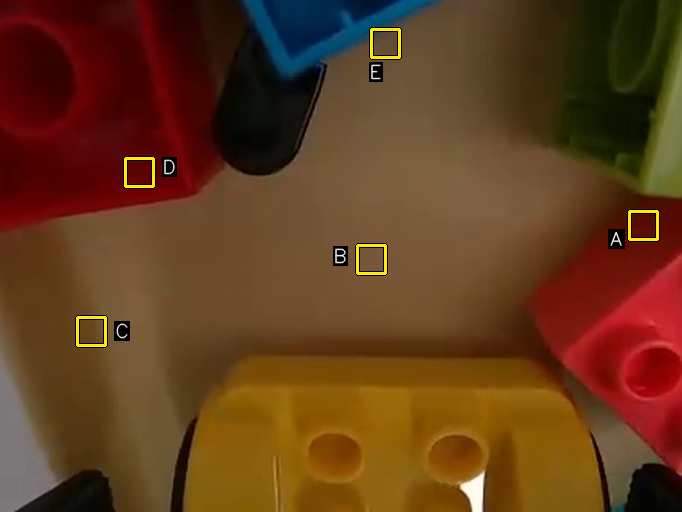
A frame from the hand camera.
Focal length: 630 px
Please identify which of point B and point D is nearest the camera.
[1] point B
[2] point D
[2]
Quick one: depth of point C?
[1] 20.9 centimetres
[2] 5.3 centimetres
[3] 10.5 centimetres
[3]
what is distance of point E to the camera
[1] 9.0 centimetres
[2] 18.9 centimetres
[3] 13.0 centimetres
[1]
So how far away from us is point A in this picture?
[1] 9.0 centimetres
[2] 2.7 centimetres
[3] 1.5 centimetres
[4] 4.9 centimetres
[1]
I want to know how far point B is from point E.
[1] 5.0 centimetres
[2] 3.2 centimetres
[2]
